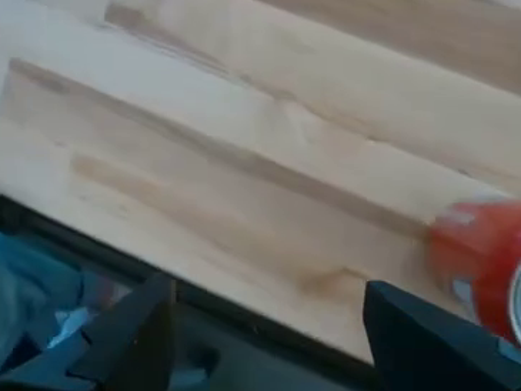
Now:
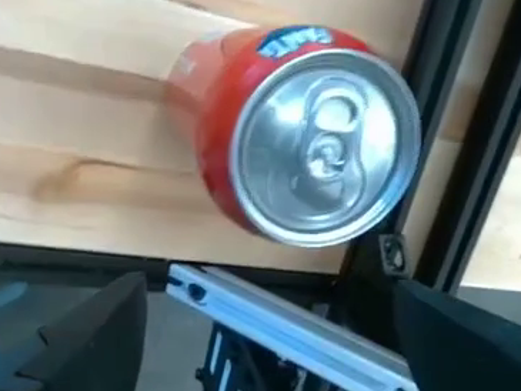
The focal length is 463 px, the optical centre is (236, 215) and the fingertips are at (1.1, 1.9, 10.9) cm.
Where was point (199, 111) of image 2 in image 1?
[476, 252]
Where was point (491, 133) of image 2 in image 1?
out of view
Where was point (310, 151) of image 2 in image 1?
out of view
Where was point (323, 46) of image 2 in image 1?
out of view
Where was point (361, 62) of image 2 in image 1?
out of view
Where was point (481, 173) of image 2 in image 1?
out of view
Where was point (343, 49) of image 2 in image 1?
out of view
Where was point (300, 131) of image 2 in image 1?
out of view
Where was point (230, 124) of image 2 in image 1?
[511, 267]
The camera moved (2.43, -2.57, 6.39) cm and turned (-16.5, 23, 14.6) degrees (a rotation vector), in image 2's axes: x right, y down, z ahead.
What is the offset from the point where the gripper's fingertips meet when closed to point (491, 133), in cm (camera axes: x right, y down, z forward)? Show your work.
Same point in image 1: out of view, so can't triangulate
Depth by eye ≈ 26.0 cm
Right of the camera ≈ 14.5 cm
Down from the camera ≈ -4.7 cm
From the fingertips = (right, down, depth) − fingertips = (14.5, -4.7, 26.0) − (1.1, 1.9, 10.9) = (13.4, -6.6, 15.1) cm
Between the fingers? no
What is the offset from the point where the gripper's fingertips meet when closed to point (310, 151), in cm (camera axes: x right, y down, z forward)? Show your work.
Same point in image 1: out of view, so can't triangulate
Depth by eye ≈ 11.9 cm
Right of the camera = (x − centre x) × depth ÷ focal length = (310 − 236) × 11.9 ÷ 463 = 1.9 cm
Down from the camera = (y − centre y) × depth ÷ focal length = (151 − 215) × 11.9 ÷ 463 = -1.6 cm
From the fingertips = (right, down, depth) − fingertips = (1.9, -1.6, 11.9) − (1.1, 1.9, 10.9) = (0.8, -3.5, 1.0) cm
Between the fingers? no
